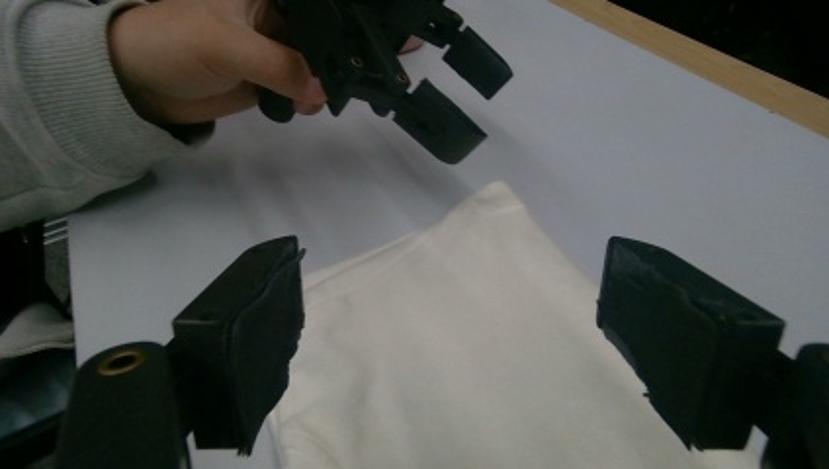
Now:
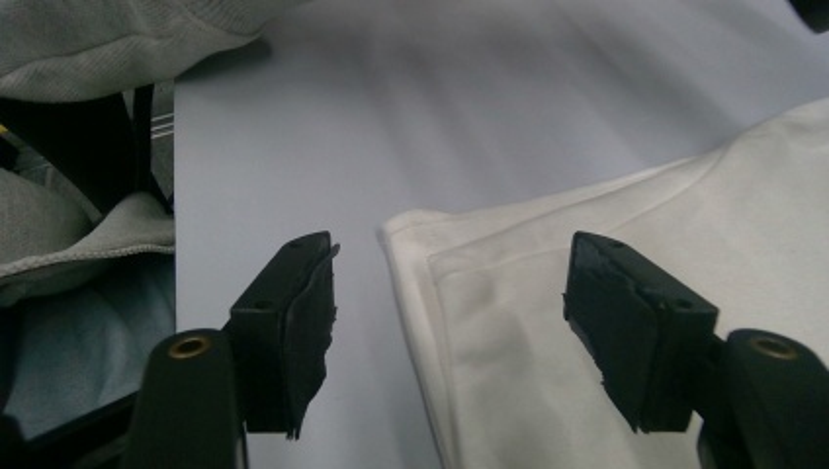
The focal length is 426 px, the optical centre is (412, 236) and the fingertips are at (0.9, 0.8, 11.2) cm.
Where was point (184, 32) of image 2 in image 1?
[86, 183]
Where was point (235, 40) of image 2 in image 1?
[124, 181]
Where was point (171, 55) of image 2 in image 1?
[73, 198]
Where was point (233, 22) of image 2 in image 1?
[124, 171]
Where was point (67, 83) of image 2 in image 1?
out of view
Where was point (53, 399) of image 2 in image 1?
out of view
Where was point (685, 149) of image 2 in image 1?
[433, 217]
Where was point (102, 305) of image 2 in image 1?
[9, 403]
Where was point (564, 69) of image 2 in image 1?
[374, 171]
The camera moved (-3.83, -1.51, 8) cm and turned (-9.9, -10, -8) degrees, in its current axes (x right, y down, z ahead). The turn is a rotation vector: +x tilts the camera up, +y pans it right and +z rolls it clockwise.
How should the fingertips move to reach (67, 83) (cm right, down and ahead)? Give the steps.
Match in image 1: out of view, so can't triangulate
Depth by eye ~ 20.0 cm
Right of the camera ~ -16.4 cm
Down from the camera ~ -7.3 cm
From the fingertips = (right, down, depth) - fingertips = (-16.4, -7.3, 20.0) - (0.9, 0.8, 11.2) = (-17.3, -8.1, 8.8) cm
Is that point where the fingertips would close? no
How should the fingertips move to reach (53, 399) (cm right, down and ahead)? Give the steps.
Match in image 1: out of view, so can't triangulate
Depth by eye ~ 17.1 cm
Right of the camera ~ -14.6 cm
Down from the camera ~ 6.6 cm
From the fingertips = (right, down, depth) - fingertips = (-14.6, 6.6, 17.1) - (0.9, 0.8, 11.2) = (-15.5, 5.8, 5.9) cm
Is that point where the fingertips would close? no
